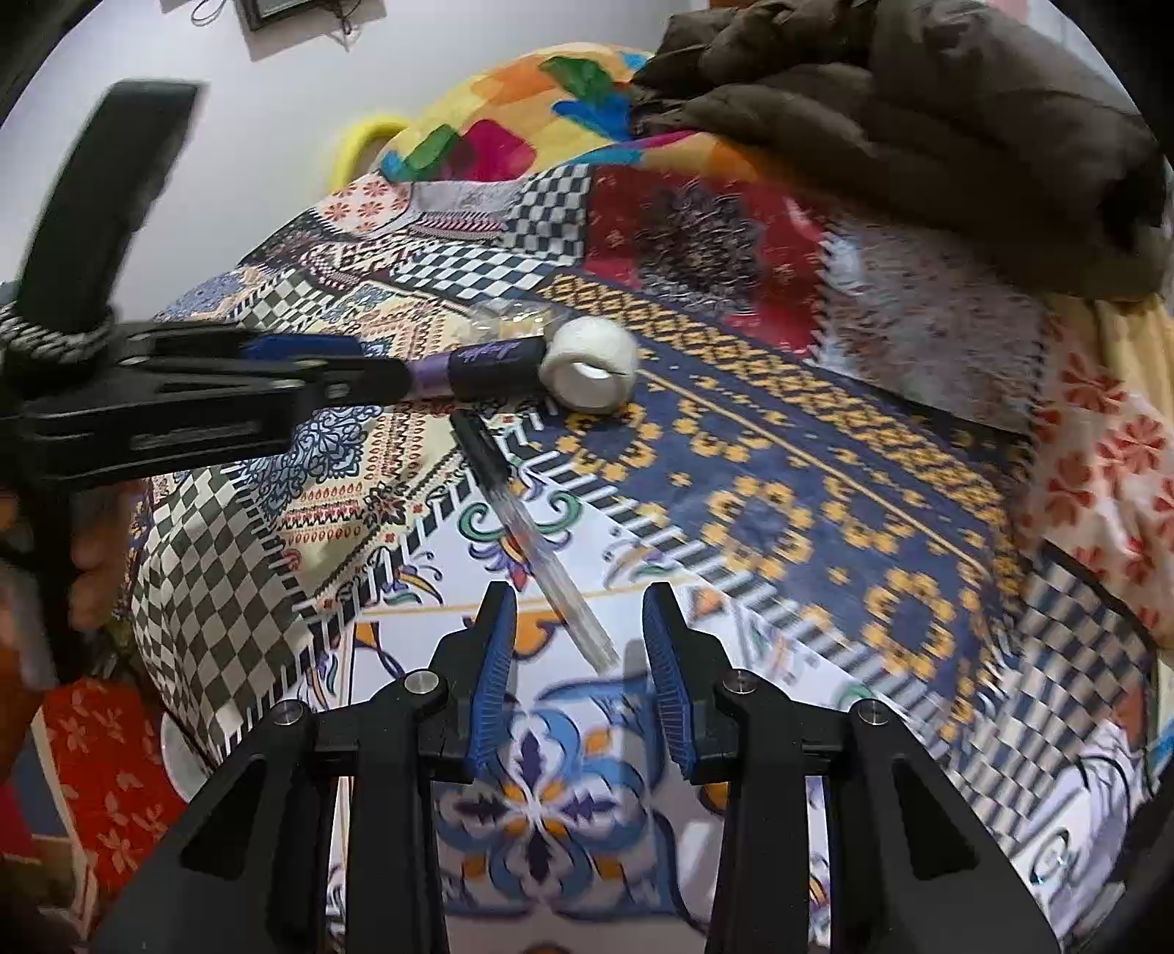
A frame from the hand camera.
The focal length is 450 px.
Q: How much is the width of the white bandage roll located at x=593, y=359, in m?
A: 0.036 m
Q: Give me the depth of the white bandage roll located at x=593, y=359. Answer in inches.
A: 6.7 in
